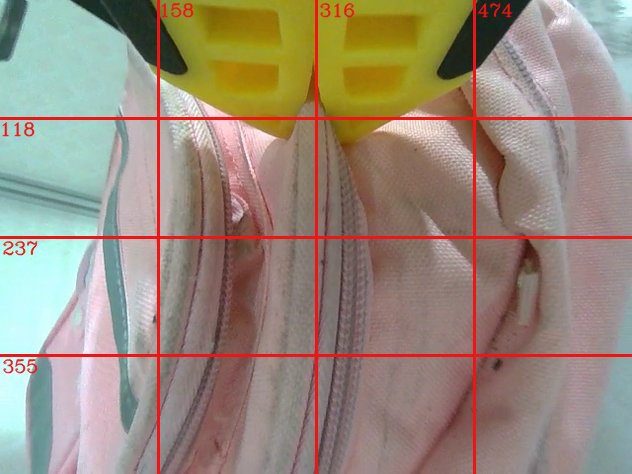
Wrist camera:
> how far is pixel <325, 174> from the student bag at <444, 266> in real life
Just about 3.5 cm.
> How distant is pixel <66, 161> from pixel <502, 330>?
Estimated: 87.5 cm.
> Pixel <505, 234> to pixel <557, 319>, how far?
It's about 2.3 cm.
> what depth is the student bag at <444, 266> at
8.7 cm or so.
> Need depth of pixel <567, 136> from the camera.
Somewhere near 10.0 cm.
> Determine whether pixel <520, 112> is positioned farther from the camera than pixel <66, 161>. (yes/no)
No.
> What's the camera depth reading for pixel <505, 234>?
I'd estimate 9.3 cm.
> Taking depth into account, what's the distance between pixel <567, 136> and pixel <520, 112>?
roughly 1.8 cm
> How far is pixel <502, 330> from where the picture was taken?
Pixel <502, 330> sits about 9.5 cm away.
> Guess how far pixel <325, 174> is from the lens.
Roughly 7.8 cm from the viewpoint.
